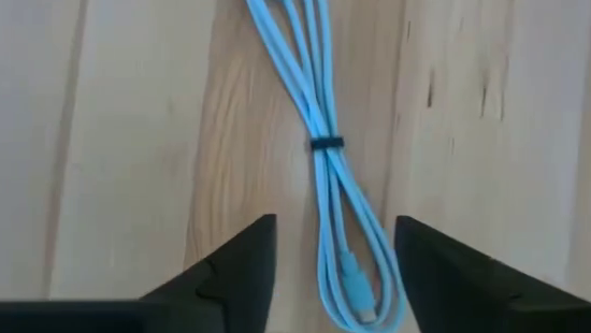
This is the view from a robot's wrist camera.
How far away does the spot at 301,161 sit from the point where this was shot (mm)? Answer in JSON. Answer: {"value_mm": 140}
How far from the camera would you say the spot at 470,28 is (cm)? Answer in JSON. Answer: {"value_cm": 15.5}
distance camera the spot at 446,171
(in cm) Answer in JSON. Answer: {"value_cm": 15.1}
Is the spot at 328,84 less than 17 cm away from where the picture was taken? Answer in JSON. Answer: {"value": true}
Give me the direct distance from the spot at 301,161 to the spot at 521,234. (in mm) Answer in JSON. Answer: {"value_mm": 107}
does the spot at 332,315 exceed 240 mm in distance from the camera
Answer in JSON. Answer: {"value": false}
